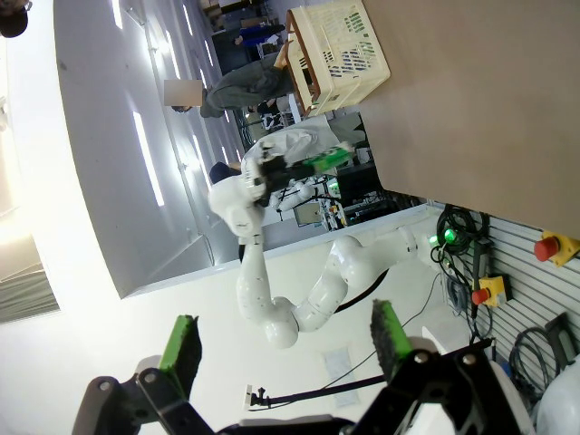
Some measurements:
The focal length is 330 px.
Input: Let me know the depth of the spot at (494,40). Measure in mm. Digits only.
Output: 353
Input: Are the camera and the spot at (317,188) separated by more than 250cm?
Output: yes
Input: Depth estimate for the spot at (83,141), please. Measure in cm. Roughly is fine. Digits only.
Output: 219
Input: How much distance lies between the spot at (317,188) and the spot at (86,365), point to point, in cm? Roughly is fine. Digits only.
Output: 276
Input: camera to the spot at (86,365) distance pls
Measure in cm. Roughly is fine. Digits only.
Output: 212
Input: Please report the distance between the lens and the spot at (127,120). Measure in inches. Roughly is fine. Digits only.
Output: 120
